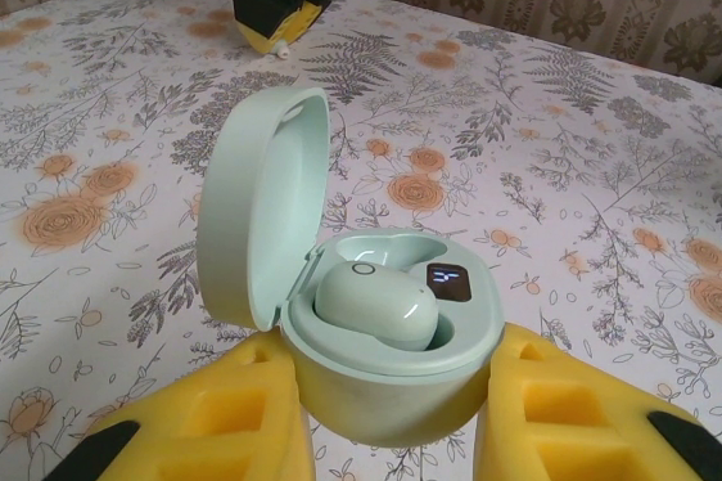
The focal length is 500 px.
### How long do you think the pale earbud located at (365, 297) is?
about 0.020 metres

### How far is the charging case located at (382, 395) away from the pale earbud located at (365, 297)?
about 0.015 metres

